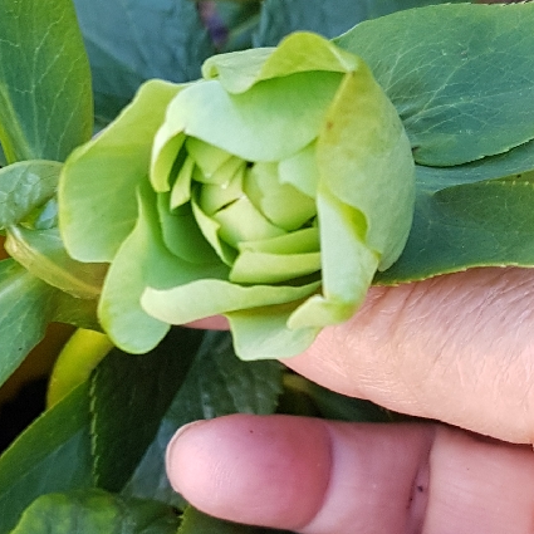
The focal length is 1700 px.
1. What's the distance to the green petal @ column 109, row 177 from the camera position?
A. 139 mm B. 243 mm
B.
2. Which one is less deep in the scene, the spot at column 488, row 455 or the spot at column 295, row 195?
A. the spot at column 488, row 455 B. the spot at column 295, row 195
B.
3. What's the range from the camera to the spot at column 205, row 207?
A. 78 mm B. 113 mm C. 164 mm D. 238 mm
D.
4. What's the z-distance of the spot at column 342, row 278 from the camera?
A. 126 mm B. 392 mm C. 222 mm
C.
